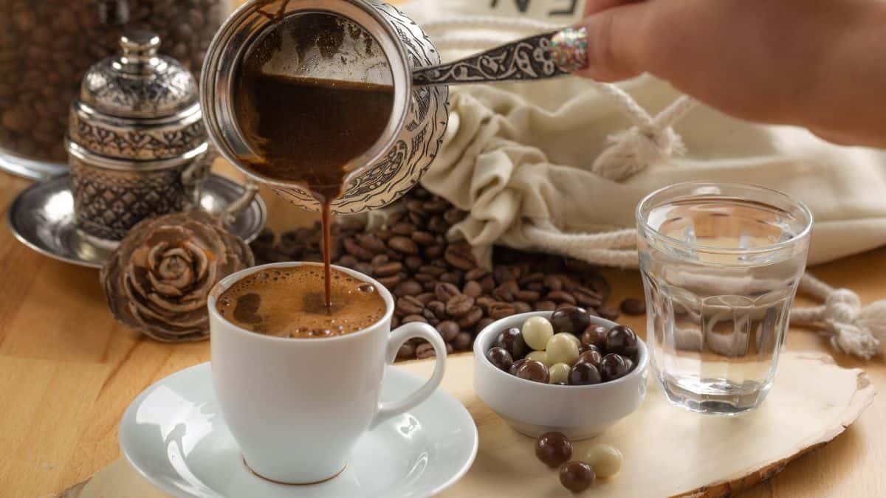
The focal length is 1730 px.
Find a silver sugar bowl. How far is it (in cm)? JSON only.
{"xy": [136, 140], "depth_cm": 74.3}
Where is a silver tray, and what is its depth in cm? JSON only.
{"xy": [83, 249], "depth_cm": 76.1}
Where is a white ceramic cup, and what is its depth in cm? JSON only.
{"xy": [307, 388], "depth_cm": 57.9}
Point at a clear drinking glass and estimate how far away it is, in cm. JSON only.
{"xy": [718, 289], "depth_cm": 65.6}
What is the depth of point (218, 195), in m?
0.830
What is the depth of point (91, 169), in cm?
75.4
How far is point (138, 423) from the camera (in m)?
0.597
